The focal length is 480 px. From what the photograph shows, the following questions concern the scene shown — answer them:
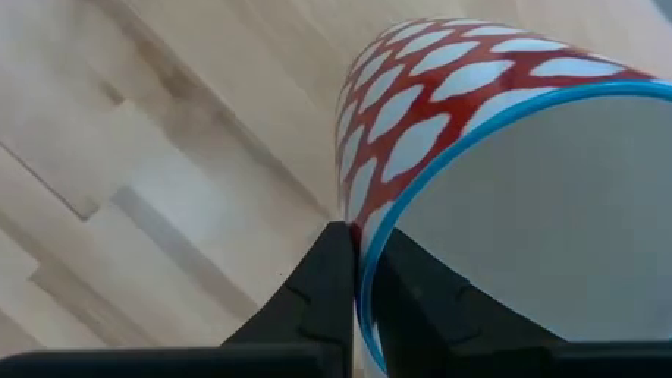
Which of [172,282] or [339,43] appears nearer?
[339,43]

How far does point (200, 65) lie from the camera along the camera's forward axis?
0.218 metres

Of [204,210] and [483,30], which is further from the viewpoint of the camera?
[204,210]

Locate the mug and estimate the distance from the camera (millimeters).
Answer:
(476, 91), 93 millimeters

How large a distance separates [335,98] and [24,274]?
283 mm

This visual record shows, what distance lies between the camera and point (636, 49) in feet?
0.811

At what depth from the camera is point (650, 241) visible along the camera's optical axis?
0.124 meters

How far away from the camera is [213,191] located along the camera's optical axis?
367 millimetres

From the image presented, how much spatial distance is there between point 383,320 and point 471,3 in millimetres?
192

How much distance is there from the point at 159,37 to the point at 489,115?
178 millimetres

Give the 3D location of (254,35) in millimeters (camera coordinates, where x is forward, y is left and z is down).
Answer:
(220, 38, -72)

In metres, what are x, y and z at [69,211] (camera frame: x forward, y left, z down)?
(0.353, 0.199, 0.017)

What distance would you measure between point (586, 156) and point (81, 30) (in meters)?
0.351

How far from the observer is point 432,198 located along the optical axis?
0.139 m

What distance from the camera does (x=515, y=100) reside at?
0.085 meters

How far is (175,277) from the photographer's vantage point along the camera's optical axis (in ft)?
1.209

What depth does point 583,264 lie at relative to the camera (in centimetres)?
13.5
